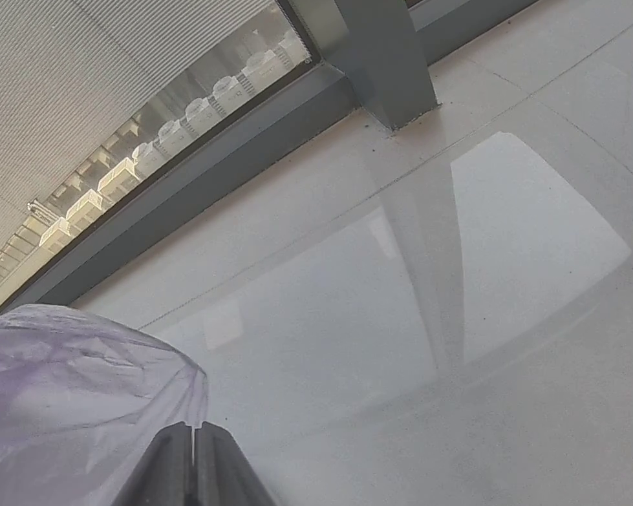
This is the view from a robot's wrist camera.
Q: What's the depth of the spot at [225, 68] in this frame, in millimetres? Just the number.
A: 422
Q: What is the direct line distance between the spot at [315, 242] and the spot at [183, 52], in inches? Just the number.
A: 12.2
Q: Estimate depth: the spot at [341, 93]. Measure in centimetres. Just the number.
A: 41.4
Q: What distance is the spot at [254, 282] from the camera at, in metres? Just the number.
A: 0.360
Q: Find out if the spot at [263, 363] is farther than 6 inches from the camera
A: yep
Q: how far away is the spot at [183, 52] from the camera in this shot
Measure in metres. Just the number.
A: 0.386
